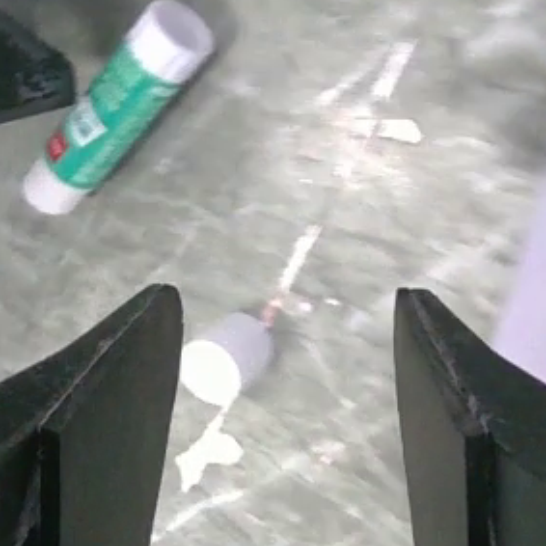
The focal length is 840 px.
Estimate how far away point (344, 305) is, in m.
0.235
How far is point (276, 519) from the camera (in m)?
0.271
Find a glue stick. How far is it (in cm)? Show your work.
Location: (164, 49)
Edges: (89, 90), (143, 131)
Size in the image = sqrt((143 - 89)^2 + (131 - 90)^2) = 68 px
Real size: about 1.8 cm
Depth = focal length * real size / size in the image = 840 * 1.8 / 68 = 22.2 cm
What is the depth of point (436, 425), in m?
0.092
